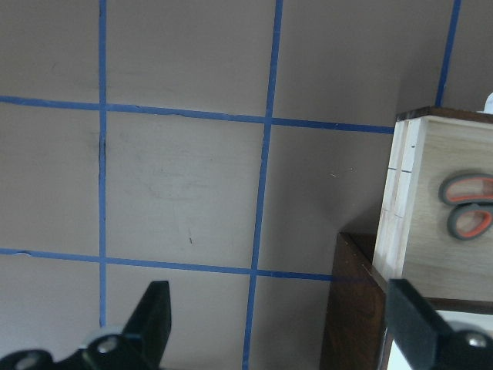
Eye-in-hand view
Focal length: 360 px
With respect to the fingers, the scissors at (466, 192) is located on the right.
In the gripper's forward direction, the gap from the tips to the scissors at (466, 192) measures 284mm.
